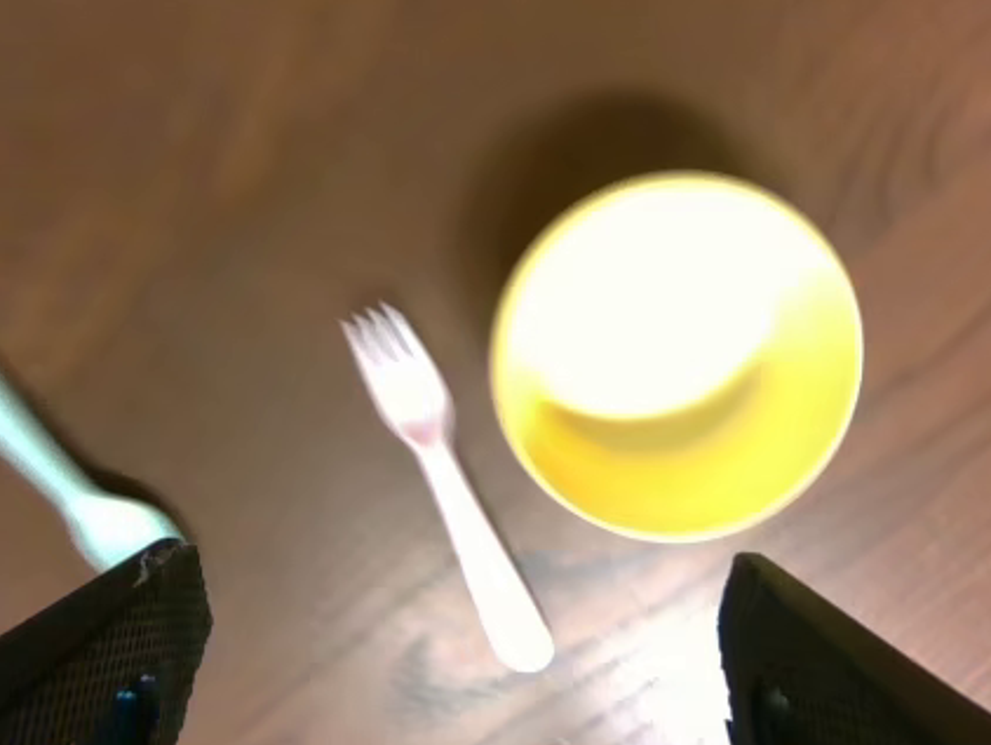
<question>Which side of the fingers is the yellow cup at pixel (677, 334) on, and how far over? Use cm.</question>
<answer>right 8.2 cm</answer>
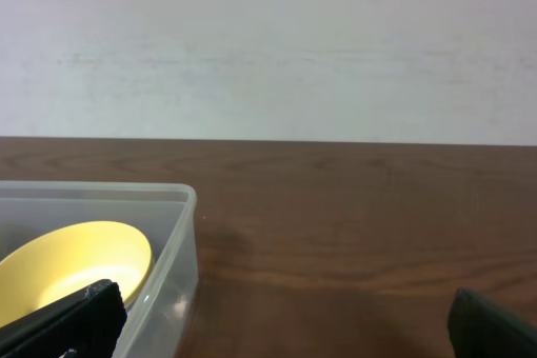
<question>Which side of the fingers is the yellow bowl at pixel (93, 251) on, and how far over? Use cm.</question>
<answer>left 16.4 cm</answer>
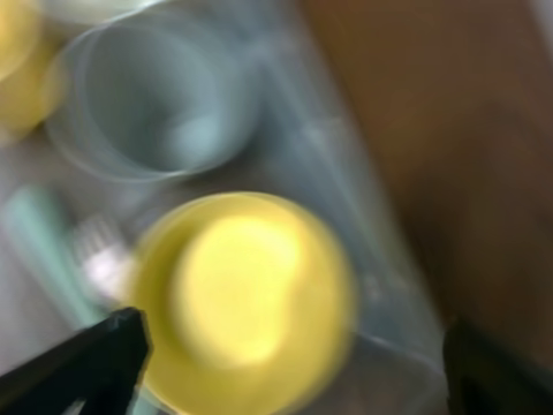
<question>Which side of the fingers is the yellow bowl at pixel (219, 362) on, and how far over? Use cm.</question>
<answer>left 4.3 cm</answer>
